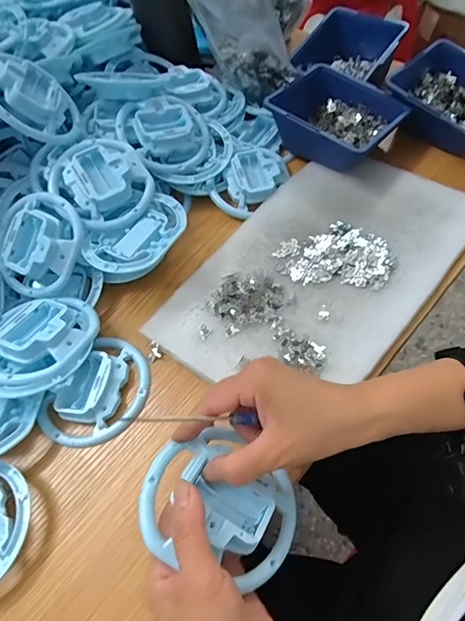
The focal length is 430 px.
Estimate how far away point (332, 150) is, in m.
0.498
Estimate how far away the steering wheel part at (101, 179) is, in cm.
45.0
